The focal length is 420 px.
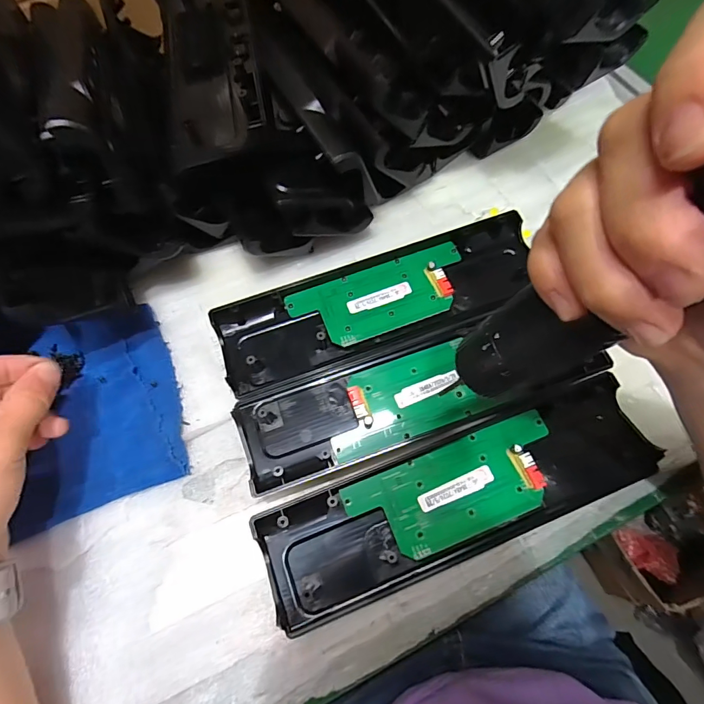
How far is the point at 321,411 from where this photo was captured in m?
0.290

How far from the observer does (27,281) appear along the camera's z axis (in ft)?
0.794

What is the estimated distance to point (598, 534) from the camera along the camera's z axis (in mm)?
262

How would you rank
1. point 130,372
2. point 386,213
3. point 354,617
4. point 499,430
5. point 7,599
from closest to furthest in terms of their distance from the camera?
point 7,599
point 354,617
point 499,430
point 130,372
point 386,213

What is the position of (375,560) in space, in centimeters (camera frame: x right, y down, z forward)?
(1.4, 12.5, 25.2)

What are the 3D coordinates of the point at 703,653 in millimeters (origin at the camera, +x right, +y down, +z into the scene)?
(680, 585, 806)

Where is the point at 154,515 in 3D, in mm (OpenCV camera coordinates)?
(-125, 103, 265)

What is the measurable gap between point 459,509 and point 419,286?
0.515 feet

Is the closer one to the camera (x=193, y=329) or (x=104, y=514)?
(x=104, y=514)

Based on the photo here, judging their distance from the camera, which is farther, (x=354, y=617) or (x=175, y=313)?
(x=175, y=313)

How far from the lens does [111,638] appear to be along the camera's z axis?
0.238 meters

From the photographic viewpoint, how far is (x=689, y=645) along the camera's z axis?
0.856 m

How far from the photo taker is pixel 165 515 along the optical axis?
0.264 meters

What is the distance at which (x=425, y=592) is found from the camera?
249mm

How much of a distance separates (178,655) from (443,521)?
0.168 metres

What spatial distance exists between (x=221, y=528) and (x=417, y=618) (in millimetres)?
129

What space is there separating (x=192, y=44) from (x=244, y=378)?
24.6cm

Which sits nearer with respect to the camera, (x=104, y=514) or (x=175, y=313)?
(x=104, y=514)

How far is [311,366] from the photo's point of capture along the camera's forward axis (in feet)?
0.999

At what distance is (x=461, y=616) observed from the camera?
246 mm

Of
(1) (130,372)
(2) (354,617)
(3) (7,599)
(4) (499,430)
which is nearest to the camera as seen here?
(3) (7,599)

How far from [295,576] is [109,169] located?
0.269 meters

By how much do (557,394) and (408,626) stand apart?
0.558 feet
